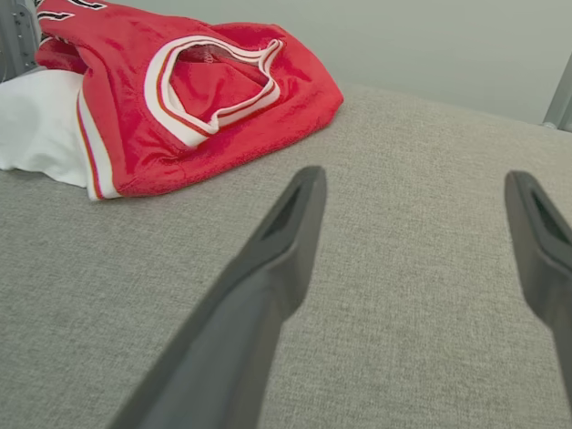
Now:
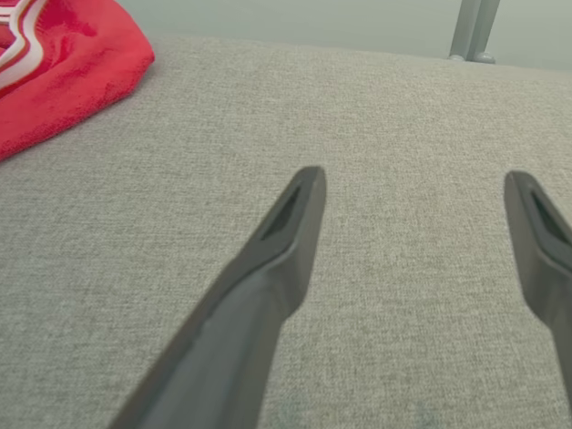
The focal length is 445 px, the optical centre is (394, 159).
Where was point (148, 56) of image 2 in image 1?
[340, 99]
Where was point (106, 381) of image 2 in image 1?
[341, 303]
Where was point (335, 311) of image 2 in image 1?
[478, 293]
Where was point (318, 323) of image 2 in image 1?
[467, 298]
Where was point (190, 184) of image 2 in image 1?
[376, 194]
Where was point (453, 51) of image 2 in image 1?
[546, 119]
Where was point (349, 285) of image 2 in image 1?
[486, 279]
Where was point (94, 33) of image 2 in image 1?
[309, 79]
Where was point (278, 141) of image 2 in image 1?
[431, 174]
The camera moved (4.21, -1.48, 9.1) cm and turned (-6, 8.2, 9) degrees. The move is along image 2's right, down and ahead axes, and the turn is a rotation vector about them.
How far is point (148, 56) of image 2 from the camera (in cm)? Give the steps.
In image 1: (340, 99)
Lens distortion: small
Corrected for the turn = (340, 99) rotated by (6, -8.2, -9) degrees = (259, 63)
Disparity in x = 259 - 148 = 111 px
Pixels from centre = 259 - 394 = -135 px
Depth = (focal length * move right - pixels from centre * move ahead) / disparity = (445 * 4.21 - (-135) * 9.1) / 111 = (1873.45 - (-1228.5)) / 111 = 3101.95 / 111 = 27.9 cm
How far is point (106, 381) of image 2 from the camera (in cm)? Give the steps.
In image 1: (341, 303)
Lens distortion: too large to triangulate
Depth ≈ 13.8 cm
